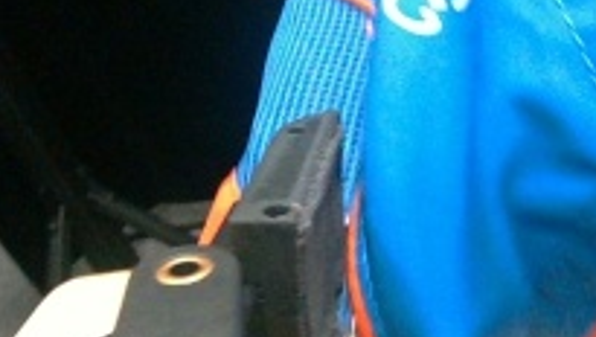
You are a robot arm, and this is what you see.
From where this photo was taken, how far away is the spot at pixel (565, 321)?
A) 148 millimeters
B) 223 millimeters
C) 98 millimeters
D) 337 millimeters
C)
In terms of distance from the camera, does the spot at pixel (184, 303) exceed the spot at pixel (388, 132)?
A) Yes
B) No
B)
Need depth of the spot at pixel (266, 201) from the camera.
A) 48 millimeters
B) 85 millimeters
B)
